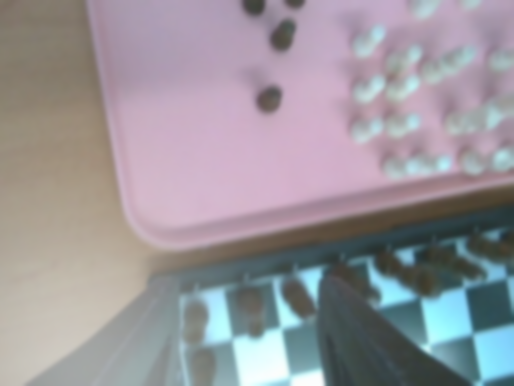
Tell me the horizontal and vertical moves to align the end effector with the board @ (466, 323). Right: 0.144 m, down: 0.116 m
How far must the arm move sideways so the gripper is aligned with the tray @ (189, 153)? Left: 0.041 m
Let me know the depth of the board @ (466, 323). 0.230 m
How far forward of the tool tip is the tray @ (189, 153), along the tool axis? 0.144 m
